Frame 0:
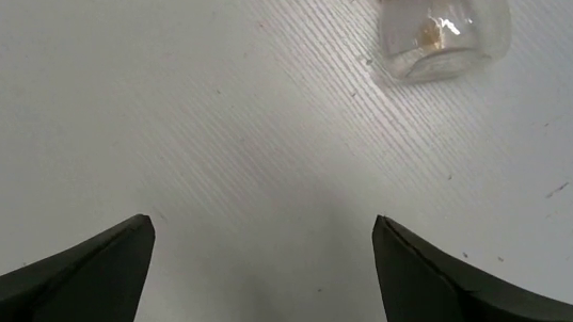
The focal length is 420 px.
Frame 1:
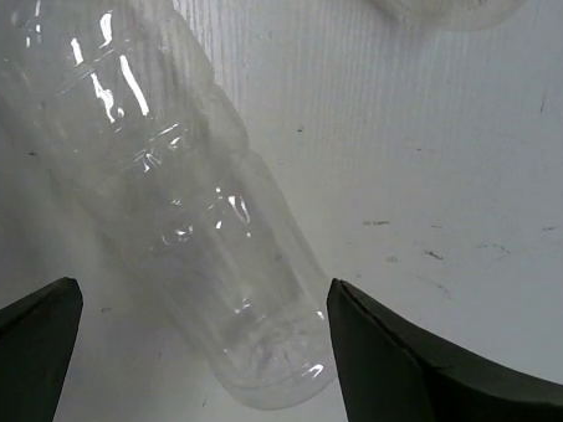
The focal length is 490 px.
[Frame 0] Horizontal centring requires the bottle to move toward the left.
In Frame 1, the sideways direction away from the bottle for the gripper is right.
